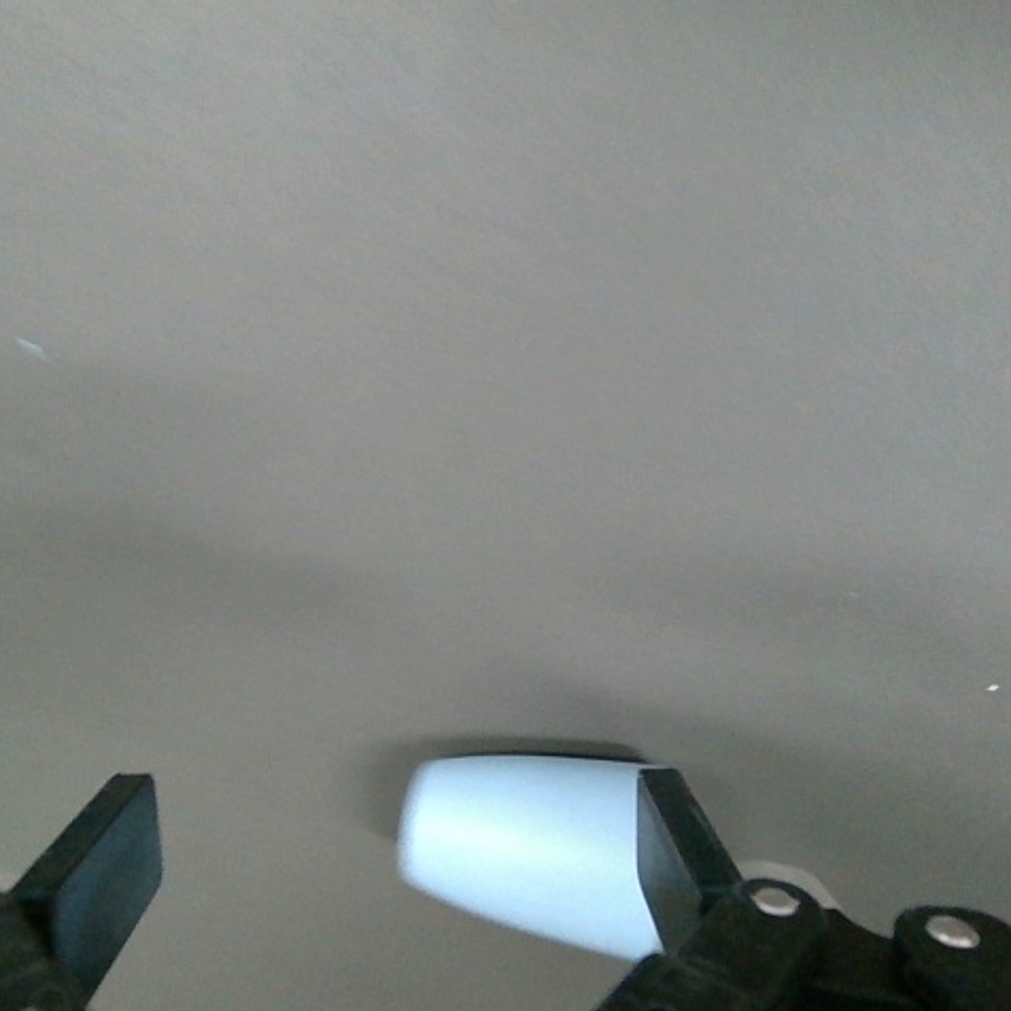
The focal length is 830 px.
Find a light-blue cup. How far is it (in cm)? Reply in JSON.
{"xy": [519, 846], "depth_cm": 33.5}
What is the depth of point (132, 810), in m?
0.139
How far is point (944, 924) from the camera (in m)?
0.097
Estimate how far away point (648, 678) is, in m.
0.369
